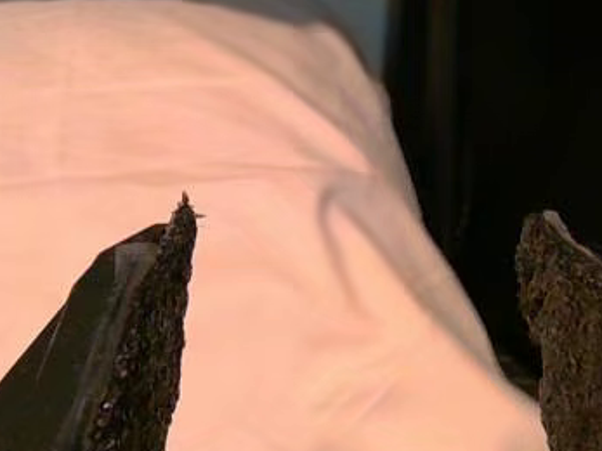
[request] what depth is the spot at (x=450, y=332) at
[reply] The spot at (x=450, y=332) sits about 10.9 inches away.
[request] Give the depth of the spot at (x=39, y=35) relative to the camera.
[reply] Somewhere near 15.6 inches.
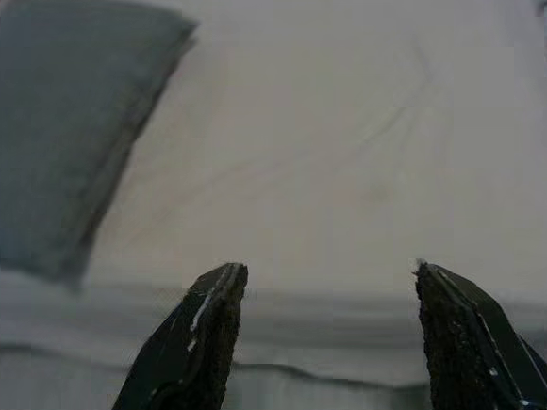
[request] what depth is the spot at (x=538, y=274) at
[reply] The spot at (x=538, y=274) sits about 16.1 inches away.
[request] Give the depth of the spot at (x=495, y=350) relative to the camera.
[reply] Somewhere near 2.8 inches.
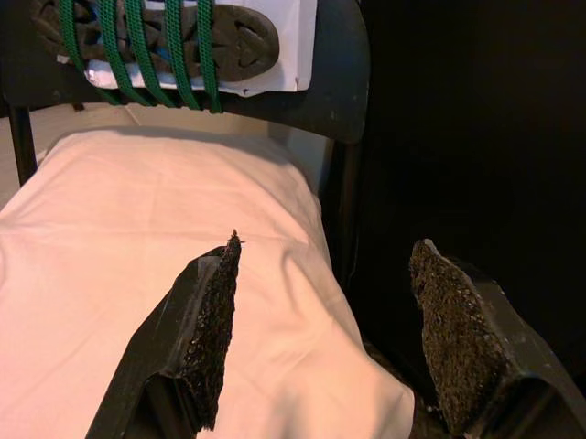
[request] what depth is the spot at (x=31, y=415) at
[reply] The spot at (x=31, y=415) sits about 8.2 inches away.
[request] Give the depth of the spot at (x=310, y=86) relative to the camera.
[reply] Somewhere near 15.9 inches.
